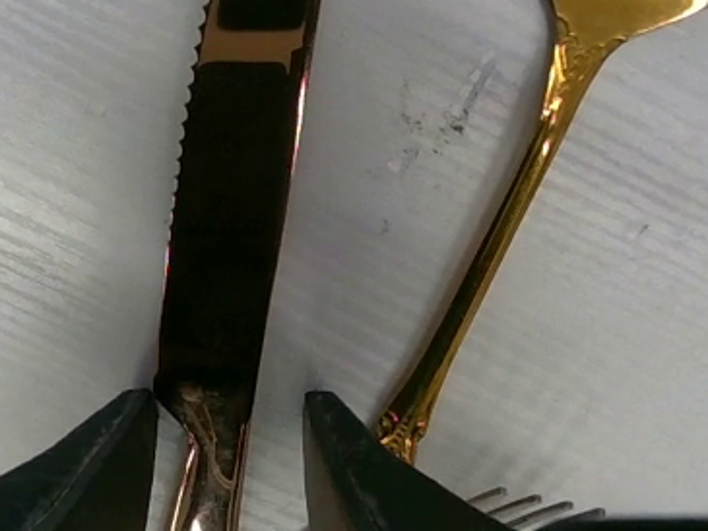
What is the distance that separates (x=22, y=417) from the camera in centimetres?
14.0

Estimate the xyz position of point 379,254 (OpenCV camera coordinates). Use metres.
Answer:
(0.004, -0.002, 0.139)

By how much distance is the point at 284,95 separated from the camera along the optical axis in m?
0.123

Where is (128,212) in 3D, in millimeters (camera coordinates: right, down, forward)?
(-39, -9, 128)

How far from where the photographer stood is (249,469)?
153 mm

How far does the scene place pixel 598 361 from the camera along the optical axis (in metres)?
0.155

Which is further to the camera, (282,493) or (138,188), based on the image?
(282,493)

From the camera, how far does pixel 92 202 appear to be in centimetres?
12.7

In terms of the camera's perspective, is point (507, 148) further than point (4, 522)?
Yes

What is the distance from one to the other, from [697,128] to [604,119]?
1.7cm

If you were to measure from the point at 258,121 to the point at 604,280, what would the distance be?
0.071 meters

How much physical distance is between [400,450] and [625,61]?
82 mm

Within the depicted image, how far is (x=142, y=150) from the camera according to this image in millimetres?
125

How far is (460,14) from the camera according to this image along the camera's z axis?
0.125 meters

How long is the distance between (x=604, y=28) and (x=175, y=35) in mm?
66

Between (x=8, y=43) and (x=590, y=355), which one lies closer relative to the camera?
(x=8, y=43)

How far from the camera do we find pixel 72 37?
0.116 metres

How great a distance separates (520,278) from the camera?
0.477 ft

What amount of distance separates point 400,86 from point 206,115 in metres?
0.032

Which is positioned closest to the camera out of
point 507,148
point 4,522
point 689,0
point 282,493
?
point 4,522

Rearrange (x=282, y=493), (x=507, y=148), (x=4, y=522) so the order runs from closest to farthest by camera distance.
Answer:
(x=4, y=522), (x=507, y=148), (x=282, y=493)

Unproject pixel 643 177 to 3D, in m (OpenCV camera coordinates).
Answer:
(0.050, -0.015, 0.141)

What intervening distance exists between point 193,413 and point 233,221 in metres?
0.039
